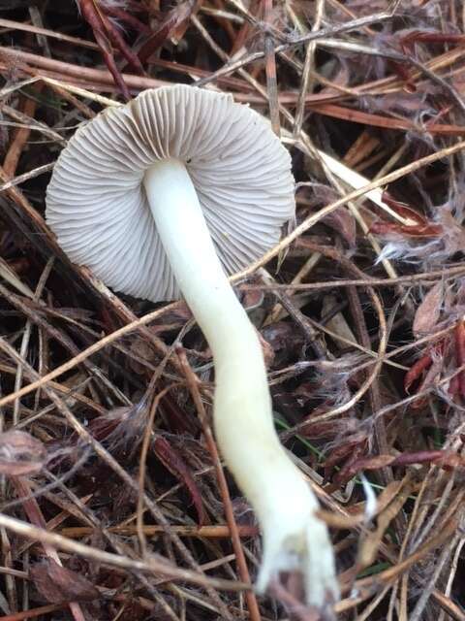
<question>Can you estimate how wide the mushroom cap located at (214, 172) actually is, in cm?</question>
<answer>3 cm</answer>
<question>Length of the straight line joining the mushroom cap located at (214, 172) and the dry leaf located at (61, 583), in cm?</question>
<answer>6 cm</answer>
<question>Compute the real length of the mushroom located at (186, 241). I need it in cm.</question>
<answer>7 cm</answer>
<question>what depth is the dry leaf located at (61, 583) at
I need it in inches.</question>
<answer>5 in</answer>
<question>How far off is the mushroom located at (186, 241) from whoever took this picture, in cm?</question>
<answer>13 cm</answer>
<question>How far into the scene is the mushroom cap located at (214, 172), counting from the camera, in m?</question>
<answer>0.14 m</answer>
